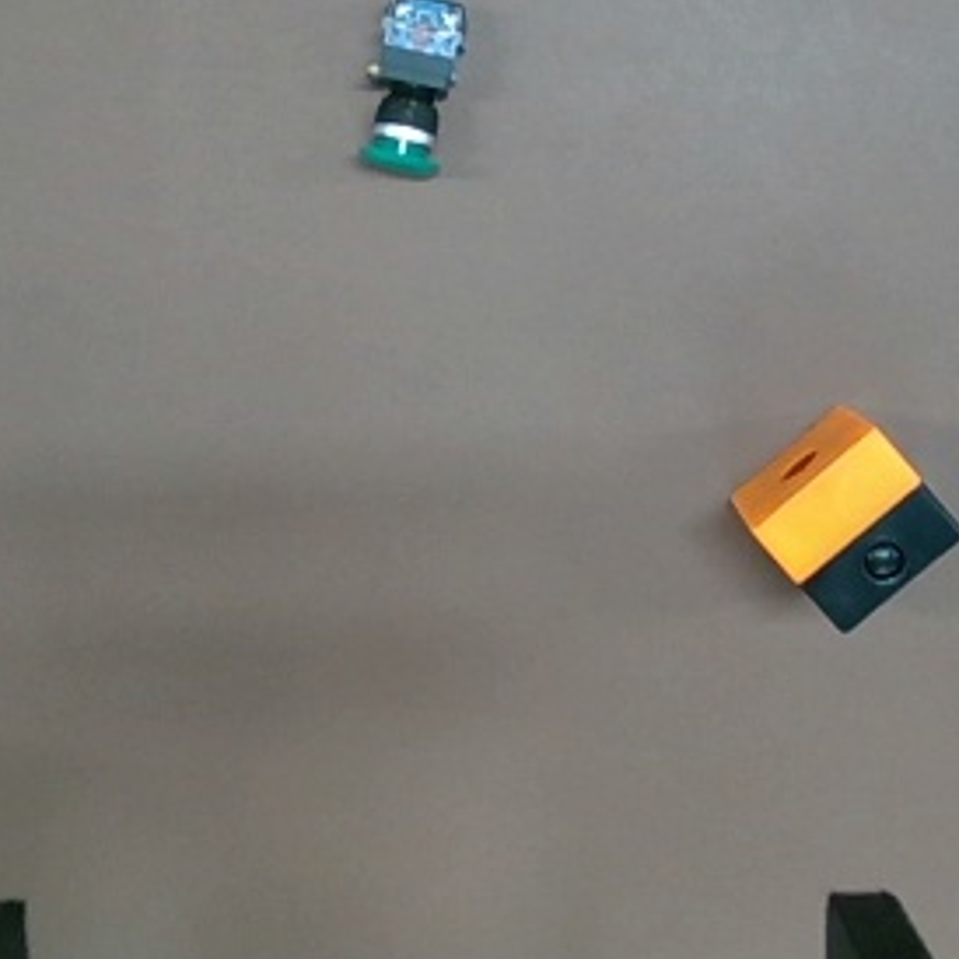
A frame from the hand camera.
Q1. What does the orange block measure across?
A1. 7.2cm

